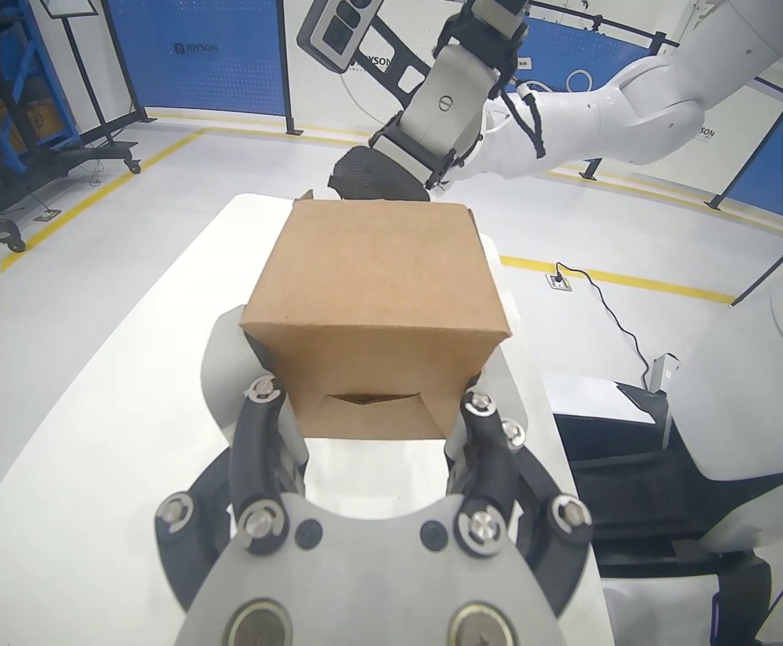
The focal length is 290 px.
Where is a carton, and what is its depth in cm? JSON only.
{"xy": [373, 269], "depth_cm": 9.7}
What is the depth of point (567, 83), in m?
2.200
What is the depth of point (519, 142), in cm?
27.7
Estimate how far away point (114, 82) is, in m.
2.368
